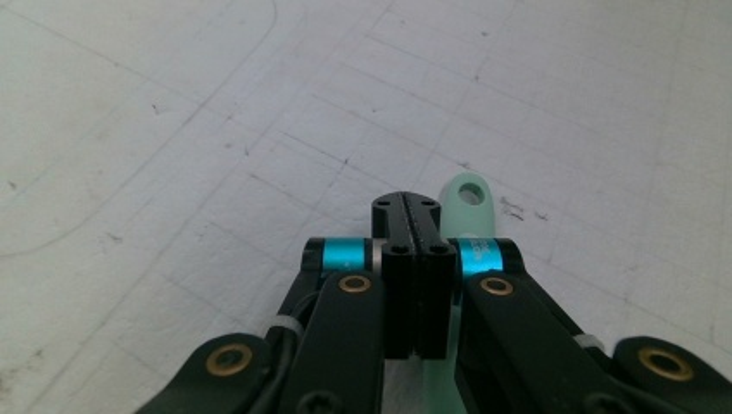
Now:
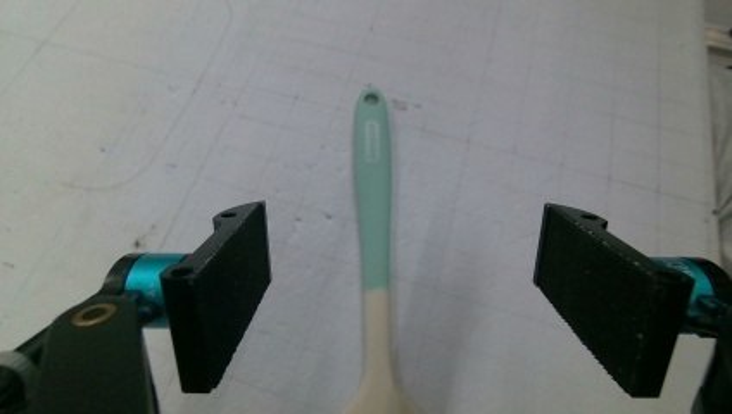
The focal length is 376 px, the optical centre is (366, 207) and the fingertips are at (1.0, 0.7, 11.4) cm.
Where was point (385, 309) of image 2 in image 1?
out of view
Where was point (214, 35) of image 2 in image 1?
[244, 43]
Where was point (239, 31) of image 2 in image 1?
[280, 45]
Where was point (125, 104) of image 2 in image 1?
[78, 117]
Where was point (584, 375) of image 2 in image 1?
out of view
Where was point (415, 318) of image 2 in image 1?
out of view
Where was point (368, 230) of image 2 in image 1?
out of view
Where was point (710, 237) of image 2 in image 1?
out of view
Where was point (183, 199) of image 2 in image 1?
[113, 307]
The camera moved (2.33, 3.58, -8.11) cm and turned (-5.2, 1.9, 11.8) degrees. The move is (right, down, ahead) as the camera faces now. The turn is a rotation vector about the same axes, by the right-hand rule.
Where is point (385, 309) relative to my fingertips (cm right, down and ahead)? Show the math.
In image 1: out of view, so can't triangulate
Depth by eye: about 16.2 cm
Right of the camera = (x - centre x) * depth / focal length = (385 - 366) * 16.2 / 376 = 0.8 cm
Down from the camera = (y - centre y) * depth / focal length = (309 - 207) * 16.2 / 376 = 4.4 cm
Offset = (right, down, depth) - fingertips = (0.8, 4.4, 16.2) - (1.0, 0.7, 11.4) = (-0.2, 3.7, 4.8) cm
Would the fingertips close on that exact spot? no
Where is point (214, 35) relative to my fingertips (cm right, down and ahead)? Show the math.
In image 1: (244, 43)
Lens distortion: small
Corrected for the turn = (244, 43) rotated by (5.2, -1.9, -11.8) degrees = (188, 30)
Disparity in x = 188 - 214 = -26 px
Pixels from centre = 188 - 366 = -178 px
Depth = (focal length * move right - pixels from centre * move ahead) / disparity = (376 * 2.33 - (-178) * (-8.11)) / (-26) = (876.08 - 1443.58) / (-26) = -567.5 / (-26) = 21.8 cm
Right of the camera = (x - centre x) * depth / focal length = (214 - 366) * 21.8 / 376 = -8.8 cm
Down from the camera = (y - centre y) * depth / focal length = (35 - 207) * 21.8 / 376 = -10.0 cm
Offset = (right, down, depth) - fingertips = (-8.8, -10.0, 21.8) - (1.0, 0.7, 11.4) = (-9.8, -10.7, 10.4) cm
Would the fingertips close on that exact spot? no
